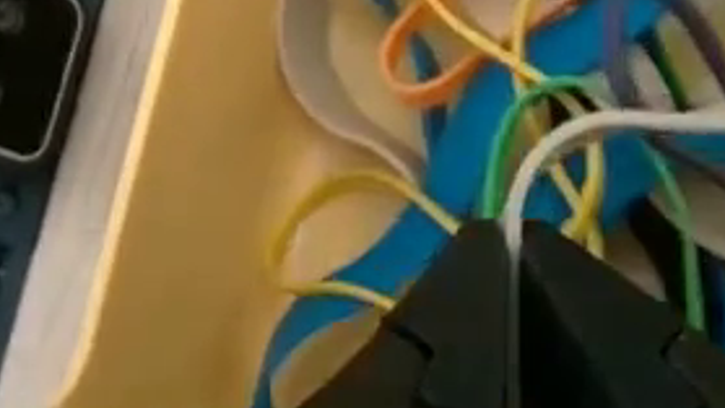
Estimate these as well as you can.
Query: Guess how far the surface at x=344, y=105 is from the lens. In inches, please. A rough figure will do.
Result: 7 inches.
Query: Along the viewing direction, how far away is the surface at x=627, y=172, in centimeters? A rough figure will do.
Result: 14 centimeters.
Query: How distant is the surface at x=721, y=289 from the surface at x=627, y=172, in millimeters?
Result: 29 millimeters.
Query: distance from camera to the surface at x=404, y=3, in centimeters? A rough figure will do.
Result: 18 centimeters.
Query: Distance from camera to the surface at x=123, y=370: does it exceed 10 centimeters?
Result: Yes.
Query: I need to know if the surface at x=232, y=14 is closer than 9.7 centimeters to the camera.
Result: No.
